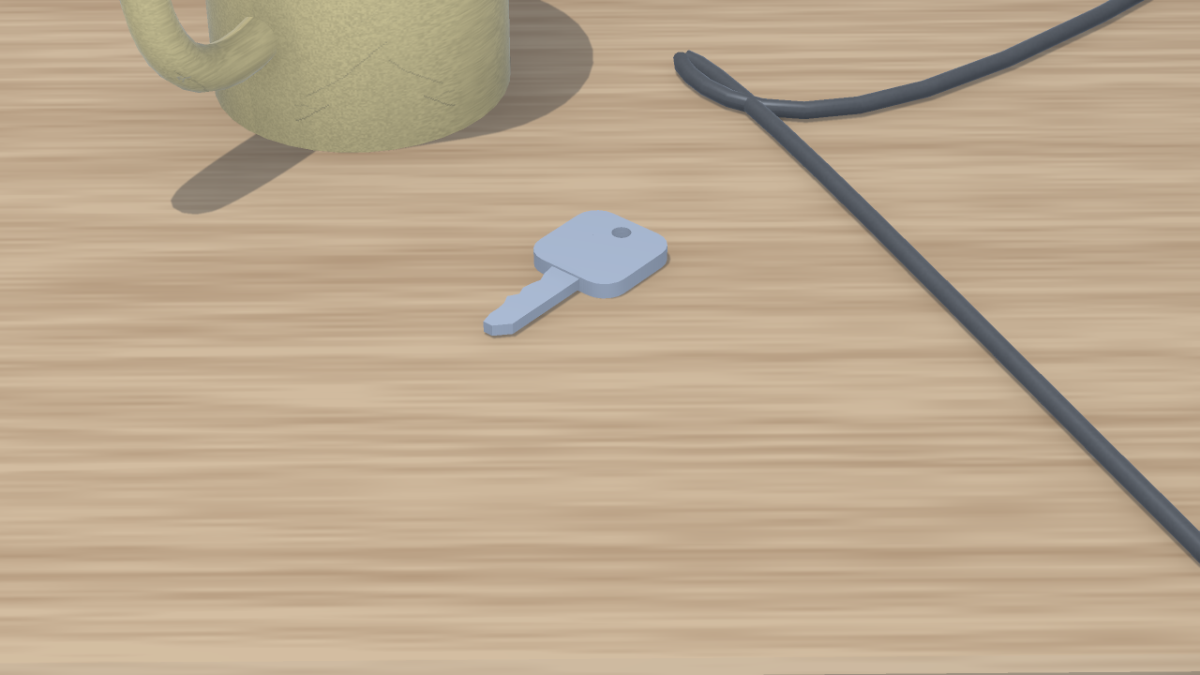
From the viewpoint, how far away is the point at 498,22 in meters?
0.567

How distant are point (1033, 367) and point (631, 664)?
10.8cm

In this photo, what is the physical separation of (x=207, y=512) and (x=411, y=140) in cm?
12.7

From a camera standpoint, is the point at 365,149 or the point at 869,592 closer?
the point at 869,592

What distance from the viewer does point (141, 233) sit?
1.756 feet

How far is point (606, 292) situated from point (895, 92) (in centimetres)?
9.7

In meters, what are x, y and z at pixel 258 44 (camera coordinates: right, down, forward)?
(-0.071, -0.061, 0.545)

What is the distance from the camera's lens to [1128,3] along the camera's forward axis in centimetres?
60.9

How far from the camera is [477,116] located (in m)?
0.571

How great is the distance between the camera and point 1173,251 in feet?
1.736

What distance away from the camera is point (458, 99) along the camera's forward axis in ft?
1.850

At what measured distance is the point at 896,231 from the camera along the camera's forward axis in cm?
52.9

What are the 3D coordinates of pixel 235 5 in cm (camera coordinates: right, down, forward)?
(-7.6, -7.0, 55.1)

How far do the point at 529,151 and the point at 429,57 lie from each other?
0.096 feet

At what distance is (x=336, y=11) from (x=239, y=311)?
70 mm

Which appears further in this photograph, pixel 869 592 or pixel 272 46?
pixel 272 46

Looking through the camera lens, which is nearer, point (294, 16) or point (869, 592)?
point (869, 592)

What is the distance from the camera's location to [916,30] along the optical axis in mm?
604

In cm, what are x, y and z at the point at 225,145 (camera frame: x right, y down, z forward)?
(-8.0, -4.1, 56.3)

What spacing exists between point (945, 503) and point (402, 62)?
16.0cm

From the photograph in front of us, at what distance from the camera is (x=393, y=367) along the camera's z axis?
0.498 m
